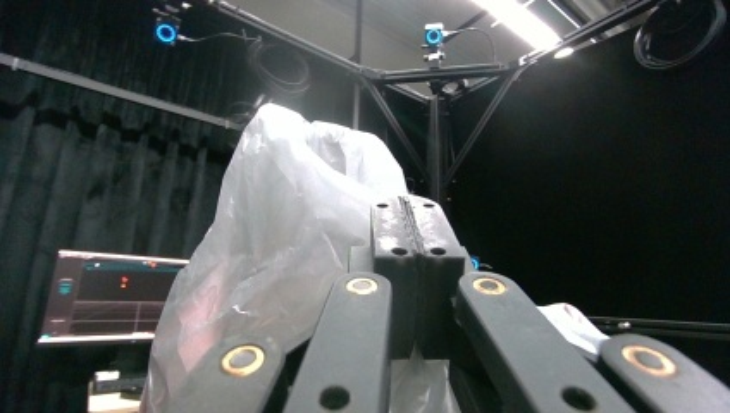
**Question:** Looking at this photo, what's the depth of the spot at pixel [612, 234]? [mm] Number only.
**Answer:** 1139

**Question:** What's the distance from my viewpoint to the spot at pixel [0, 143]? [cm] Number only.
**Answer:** 157.1

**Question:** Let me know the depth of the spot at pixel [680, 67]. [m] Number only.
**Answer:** 1.043

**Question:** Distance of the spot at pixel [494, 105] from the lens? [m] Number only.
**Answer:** 1.519

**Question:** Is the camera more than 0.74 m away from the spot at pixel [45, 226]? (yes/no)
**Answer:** yes

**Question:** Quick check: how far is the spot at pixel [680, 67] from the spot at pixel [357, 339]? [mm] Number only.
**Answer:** 1388

